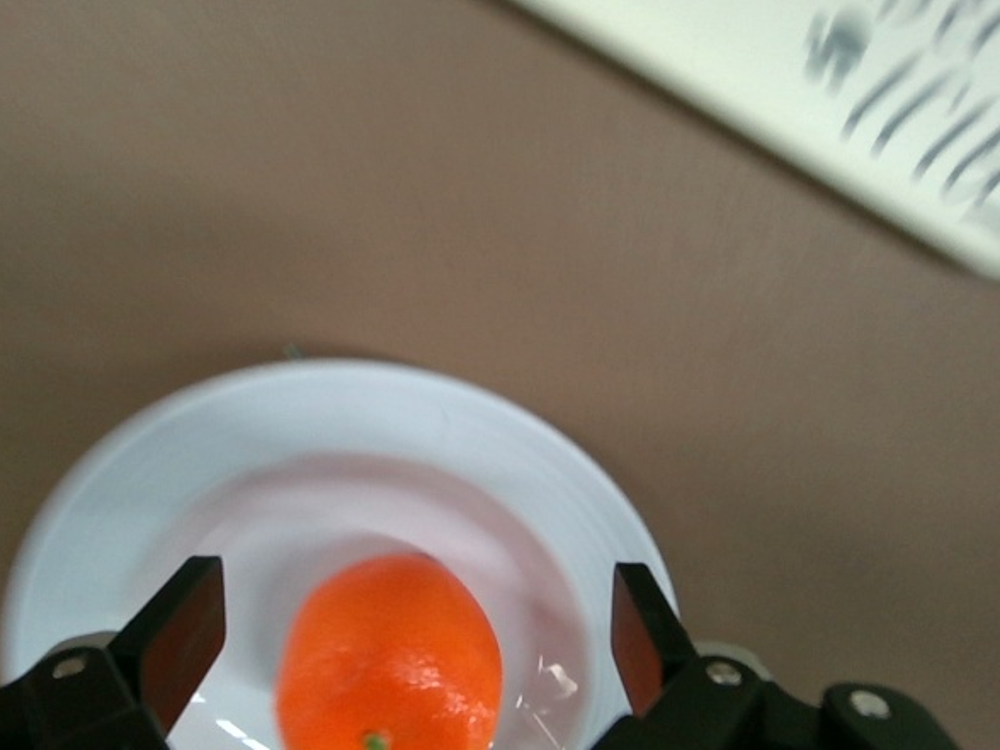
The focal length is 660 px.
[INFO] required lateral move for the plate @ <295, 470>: Left.
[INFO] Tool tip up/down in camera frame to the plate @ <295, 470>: Up.
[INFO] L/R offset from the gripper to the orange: 0.8 centimetres left.
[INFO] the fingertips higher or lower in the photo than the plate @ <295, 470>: Lower.
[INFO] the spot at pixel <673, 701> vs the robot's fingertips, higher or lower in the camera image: Lower.
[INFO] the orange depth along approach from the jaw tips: 1.6 centimetres.
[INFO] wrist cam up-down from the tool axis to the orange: 2.4 centimetres down.
